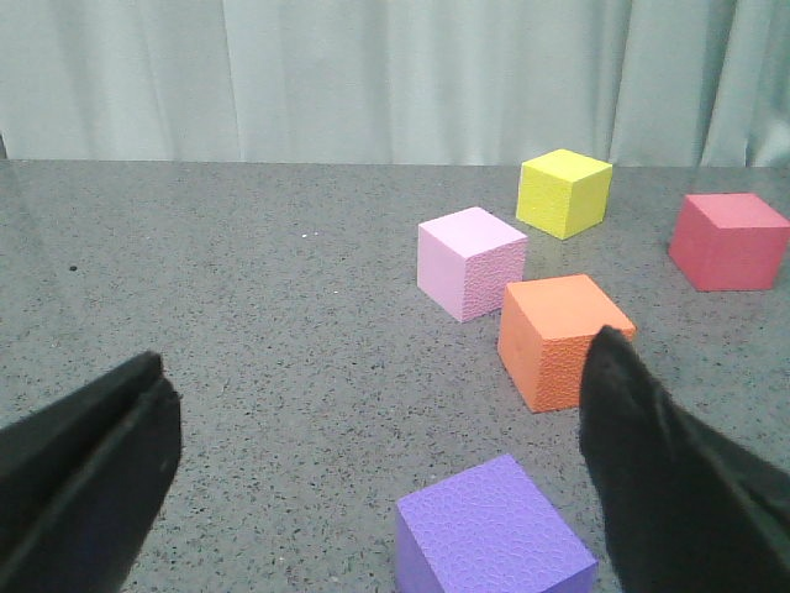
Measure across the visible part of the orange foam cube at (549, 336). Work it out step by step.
Real span ≈ 8.1 cm
Edges: (511, 375), (599, 288)
Span in the image = √((599 − 511)² + (375 − 288)²) = 124 px
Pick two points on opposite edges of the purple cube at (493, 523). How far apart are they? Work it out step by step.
Real span ≈ 7.0 cm
Edges: (398, 523), (565, 523)
Span in the image = 565 − 398 = 167 px
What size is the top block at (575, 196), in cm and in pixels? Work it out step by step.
Real span ≈ 8.5 cm
Edges: (520, 185), (606, 203)
Span in the image = √((606 − 520)² + (203 − 185)²) = 88 px
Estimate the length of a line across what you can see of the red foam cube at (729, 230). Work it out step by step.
Real span ≈ 8.1 cm
Edges: (729, 194), (729, 289)
Span in the image = 289 − 194 = 95 px
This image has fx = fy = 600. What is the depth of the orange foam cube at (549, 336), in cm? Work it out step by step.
Distance from the camera = focal length × real span / span in the image = 600 × 8.1 / 124 = 39.2 cm
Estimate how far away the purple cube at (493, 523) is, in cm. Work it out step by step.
Distance from the camera = focal length × real span / span in the image = 600 × 7.0 / 167 = 25.1 cm
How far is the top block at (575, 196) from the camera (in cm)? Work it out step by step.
Distance from the camera = focal length × real span / span in the image = 600 × 8.5 / 88 = 58.0 cm
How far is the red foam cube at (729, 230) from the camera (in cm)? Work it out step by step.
Distance from the camera = focal length × real span / span in the image = 600 × 8.1 / 95 = 51.2 cm
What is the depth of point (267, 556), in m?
0.304
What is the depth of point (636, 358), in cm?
9.3
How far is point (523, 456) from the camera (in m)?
0.356
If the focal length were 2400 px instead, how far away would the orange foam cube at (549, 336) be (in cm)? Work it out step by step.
Distance from the camera = focal length × real span / span in the image = 2400 × 8.1 / 124 = 156.8 cm
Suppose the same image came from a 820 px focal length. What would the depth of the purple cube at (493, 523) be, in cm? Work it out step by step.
Distance from the camera = focal length × real span / span in the image = 820 × 7.0 / 167 = 34.4 cm
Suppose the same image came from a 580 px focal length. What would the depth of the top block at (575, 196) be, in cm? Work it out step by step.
Distance from the camera = focal length × real span / span in the image = 580 × 8.5 / 88 = 56.0 cm
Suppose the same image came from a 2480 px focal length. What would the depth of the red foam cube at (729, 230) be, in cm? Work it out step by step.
Distance from the camera = focal length × real span / span in the image = 2480 × 8.1 / 95 = 211.5 cm
